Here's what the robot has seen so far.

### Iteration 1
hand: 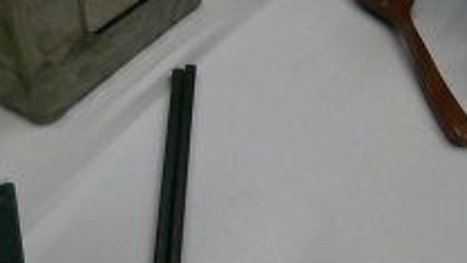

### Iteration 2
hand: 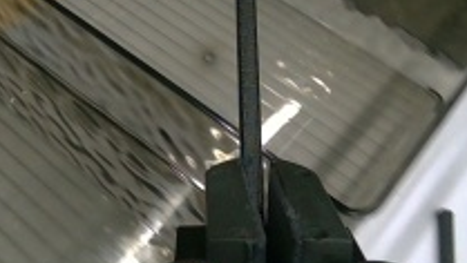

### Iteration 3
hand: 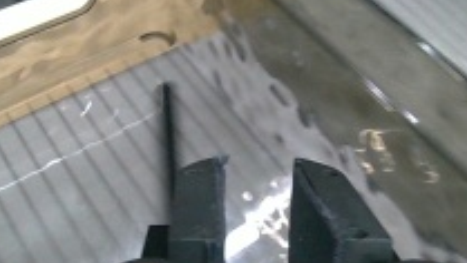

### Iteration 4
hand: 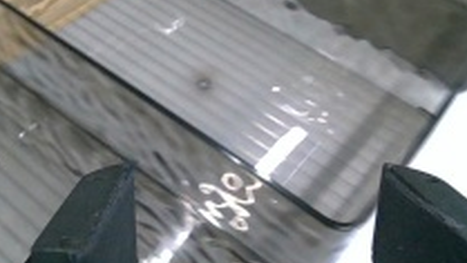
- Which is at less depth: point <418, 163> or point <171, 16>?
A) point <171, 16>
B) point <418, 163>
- B
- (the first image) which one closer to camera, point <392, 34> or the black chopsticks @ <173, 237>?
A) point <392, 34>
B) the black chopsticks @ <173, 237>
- B
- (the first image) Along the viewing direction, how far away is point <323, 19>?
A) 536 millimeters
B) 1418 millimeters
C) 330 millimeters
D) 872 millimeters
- C
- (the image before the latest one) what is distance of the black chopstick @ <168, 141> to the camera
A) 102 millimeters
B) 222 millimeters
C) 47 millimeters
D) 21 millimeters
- B
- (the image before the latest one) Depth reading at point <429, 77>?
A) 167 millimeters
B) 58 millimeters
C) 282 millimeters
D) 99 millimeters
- A
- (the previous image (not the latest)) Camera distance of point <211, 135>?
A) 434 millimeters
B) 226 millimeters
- B
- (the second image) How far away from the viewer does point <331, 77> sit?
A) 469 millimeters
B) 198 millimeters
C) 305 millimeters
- C
